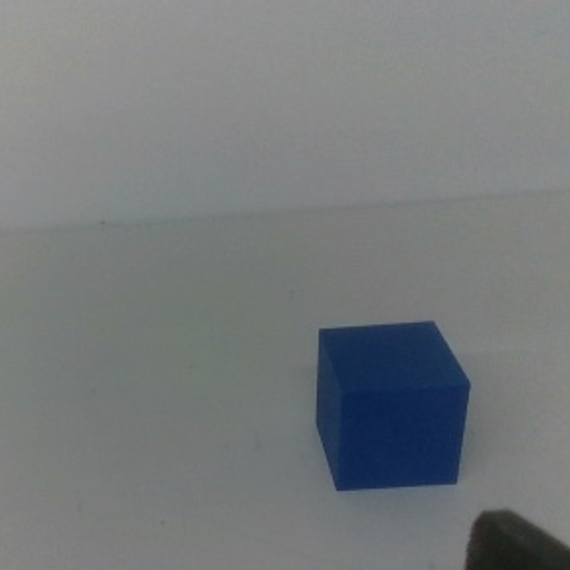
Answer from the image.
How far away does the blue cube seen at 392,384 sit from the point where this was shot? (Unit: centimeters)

approximately 34.9 cm

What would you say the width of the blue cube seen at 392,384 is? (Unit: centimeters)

approximately 6.3 cm

